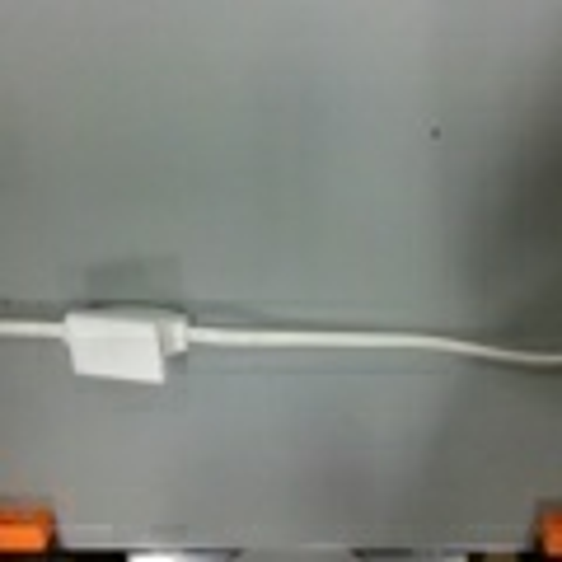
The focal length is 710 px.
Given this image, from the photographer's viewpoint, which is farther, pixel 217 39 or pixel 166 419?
pixel 166 419

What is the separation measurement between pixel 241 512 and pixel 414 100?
23.2cm

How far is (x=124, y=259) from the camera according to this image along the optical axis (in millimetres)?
332

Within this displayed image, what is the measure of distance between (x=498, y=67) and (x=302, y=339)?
0.148 m

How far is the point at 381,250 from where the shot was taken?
33.1cm

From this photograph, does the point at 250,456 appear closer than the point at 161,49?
No

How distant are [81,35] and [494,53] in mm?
170

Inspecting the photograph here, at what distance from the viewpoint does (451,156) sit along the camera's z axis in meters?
0.315

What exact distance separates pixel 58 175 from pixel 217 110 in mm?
77

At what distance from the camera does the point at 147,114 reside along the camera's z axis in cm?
30.6

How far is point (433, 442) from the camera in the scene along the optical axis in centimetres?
37.0

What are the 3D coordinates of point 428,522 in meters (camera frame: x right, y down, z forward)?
(0.068, 0.119, 0.390)

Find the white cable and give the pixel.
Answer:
(353, 339)

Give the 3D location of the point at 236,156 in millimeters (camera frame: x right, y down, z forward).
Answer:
(-30, -65, 314)

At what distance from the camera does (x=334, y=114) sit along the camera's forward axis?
1.009ft

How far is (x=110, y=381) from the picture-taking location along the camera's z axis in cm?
35.8

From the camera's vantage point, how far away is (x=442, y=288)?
0.337m
